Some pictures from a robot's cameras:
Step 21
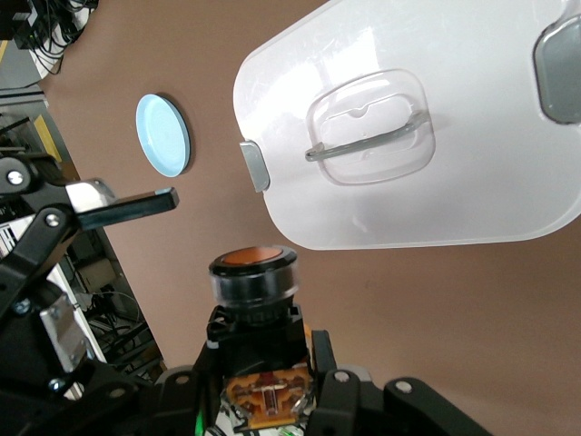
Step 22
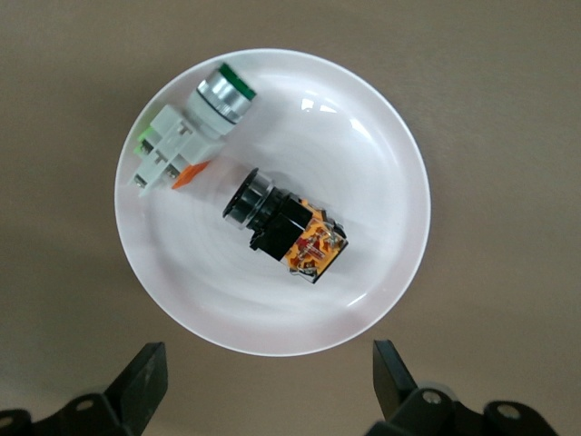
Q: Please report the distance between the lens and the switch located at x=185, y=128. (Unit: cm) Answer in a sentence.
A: The distance from the camera to the switch located at x=185, y=128 is 17.7 cm.
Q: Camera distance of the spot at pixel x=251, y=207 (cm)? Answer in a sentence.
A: The estimated depth of the spot at pixel x=251, y=207 from the camera is 19.0 cm.
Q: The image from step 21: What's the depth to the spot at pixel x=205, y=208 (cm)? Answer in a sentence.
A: The spot at pixel x=205, y=208 lies at roughly 82.0 cm from the camera.
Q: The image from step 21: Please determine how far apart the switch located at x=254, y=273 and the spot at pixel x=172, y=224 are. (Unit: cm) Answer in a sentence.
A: The switch located at x=254, y=273 and the spot at pixel x=172, y=224 sit about 88.3 cm from each other.
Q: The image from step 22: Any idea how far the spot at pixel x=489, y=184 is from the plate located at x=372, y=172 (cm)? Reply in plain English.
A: Straight-line distance, the spot at pixel x=489, y=184 to the plate located at x=372, y=172: 7.0 cm.
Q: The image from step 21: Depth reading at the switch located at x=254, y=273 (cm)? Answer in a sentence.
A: In camera coordinates, the switch located at x=254, y=273 has a depth of 12.5 cm.
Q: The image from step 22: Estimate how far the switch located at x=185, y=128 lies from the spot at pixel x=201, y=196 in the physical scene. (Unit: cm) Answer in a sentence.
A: Measured in 3D, the distance from the spot at pixel x=201, y=196 to the switch located at x=185, y=128 is 5.4 cm.
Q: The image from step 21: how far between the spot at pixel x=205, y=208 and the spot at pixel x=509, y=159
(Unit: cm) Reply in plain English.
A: Straight-line distance, the spot at pixel x=205, y=208 to the spot at pixel x=509, y=159: 66.6 cm.
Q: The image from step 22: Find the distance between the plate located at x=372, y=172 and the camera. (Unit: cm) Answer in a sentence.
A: In camera coordinates, the plate located at x=372, y=172 has a depth of 20.7 cm.
